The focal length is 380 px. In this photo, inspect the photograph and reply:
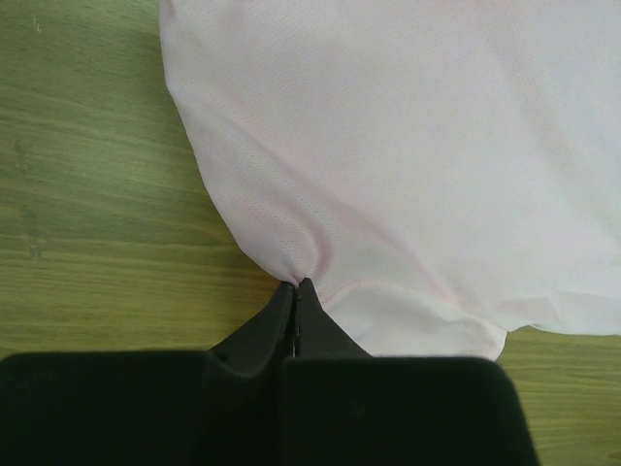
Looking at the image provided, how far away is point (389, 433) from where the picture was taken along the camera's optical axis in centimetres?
2.9

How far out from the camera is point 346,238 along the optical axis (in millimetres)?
186

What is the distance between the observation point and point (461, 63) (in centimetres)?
16.3

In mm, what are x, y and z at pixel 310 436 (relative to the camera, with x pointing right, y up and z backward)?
(0, -15, -29)

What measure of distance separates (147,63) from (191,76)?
0.017 metres

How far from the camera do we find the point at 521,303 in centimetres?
22.9

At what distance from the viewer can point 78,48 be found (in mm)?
137

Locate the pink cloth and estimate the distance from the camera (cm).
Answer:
(408, 165), 17.9 cm

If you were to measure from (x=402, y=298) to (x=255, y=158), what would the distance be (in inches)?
4.26

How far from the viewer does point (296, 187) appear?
0.561 feet

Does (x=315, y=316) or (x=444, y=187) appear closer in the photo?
(x=315, y=316)

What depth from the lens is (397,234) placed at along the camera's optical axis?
191 millimetres

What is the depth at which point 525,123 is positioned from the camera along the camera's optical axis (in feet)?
0.595

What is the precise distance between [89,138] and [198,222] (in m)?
0.055

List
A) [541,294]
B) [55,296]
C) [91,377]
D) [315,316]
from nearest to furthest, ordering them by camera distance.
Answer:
[91,377]
[315,316]
[55,296]
[541,294]

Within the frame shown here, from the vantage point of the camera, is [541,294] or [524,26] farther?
[541,294]

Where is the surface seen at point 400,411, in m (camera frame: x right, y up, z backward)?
(0.007, -0.014, -0.030)

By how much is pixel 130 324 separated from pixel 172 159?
89mm
